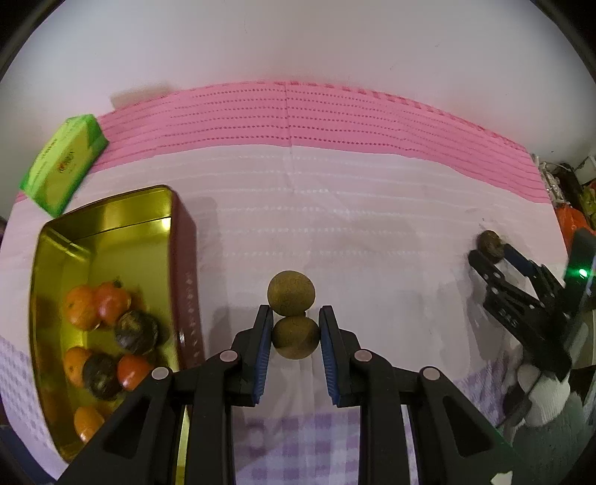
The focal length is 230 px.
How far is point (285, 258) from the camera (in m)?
0.179
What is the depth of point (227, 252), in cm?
17.6
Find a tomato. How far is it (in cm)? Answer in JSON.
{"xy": [133, 368], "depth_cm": 11.3}
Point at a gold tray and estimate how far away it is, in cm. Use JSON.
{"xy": [137, 238], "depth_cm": 17.0}
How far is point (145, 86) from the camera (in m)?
0.224
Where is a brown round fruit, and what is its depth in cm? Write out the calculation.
Location: (290, 292)
Endpoints: (267, 293), (315, 293)
Apparent size = 315 - 267 = 48 px
Real size ≈ 2.6 cm
Distance = focal length · real size / apparent size = 230 · 2.6 / 48 = 12.5 cm
